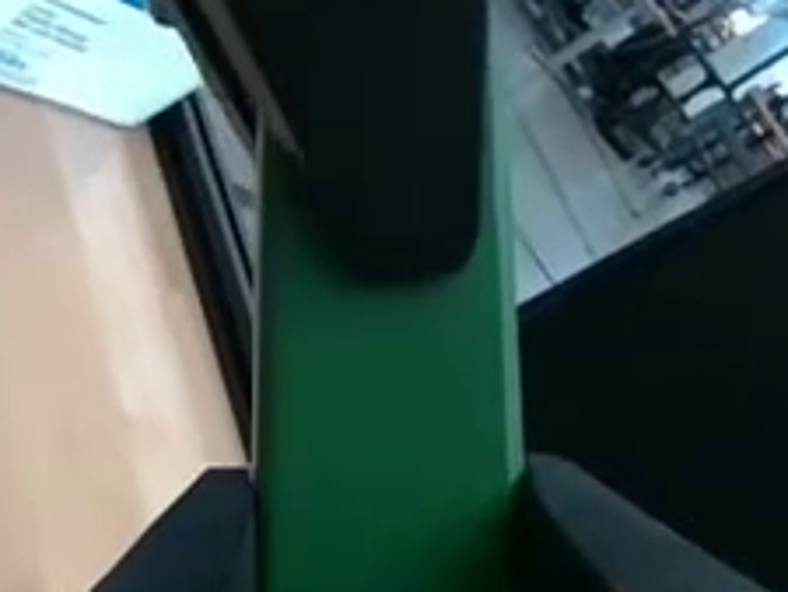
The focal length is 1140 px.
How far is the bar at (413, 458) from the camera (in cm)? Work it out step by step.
Actual size: about 2.4 cm
Endpoints: (257, 458), (520, 458)
Size in the image = 520 - 257 = 263 px
Depth = focal length * actual size / size in the image = 1140 * 2.4 / 263 = 10.4 cm
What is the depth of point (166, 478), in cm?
37.4
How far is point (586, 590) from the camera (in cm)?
8.0
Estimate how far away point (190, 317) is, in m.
0.440
